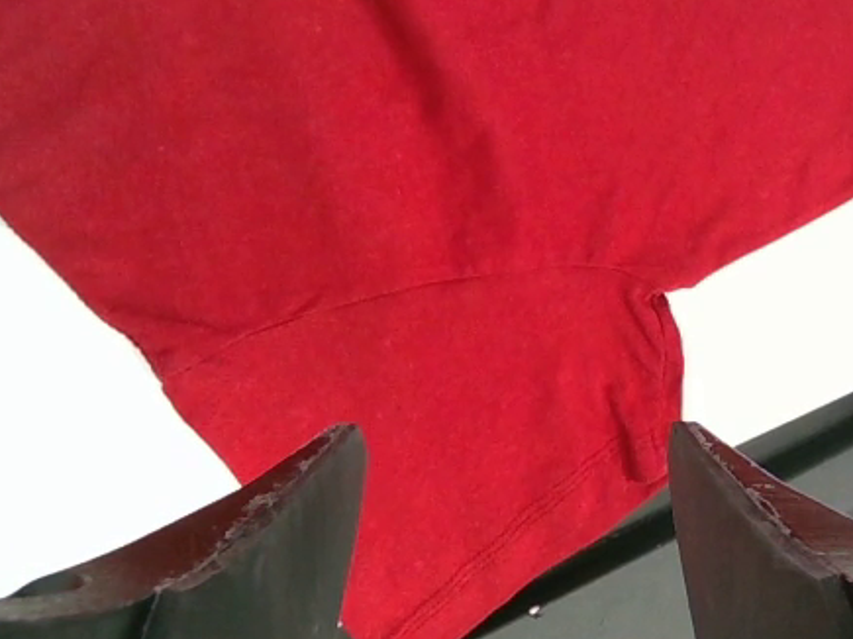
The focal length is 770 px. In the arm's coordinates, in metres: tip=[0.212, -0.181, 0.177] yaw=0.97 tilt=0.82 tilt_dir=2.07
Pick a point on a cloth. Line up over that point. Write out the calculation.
Cloth: at (383, 146)
Where the gripper would land: (324, 323)
Gap right in the picture ≈ 0.027 m
Gap up in the picture ≈ 0.068 m
Picture right, in the arm's axes = (cos(yaw), sin(yaw)) = (cos(0.97), sin(0.97)) = (0.565, 0.825)
Picture up, in the arm's axes = (-sin(yaw), cos(yaw)) = (-0.825, 0.565)
Move = gap right × picture right + gap up × picture up = 0.027 × (0.565, 0.825) + 0.068 × (-0.825, 0.565) = (-0.041, 0.061) m
Target = tip + move = (0.212, -0.181) + (-0.041, 0.061) = (0.171, -0.120) m
Length of the move = √((-0.041)² + 0.061²) = 0.073 m
Lined up before the move (within 0.02 m)? 0.073 ≥ 0.02, so no
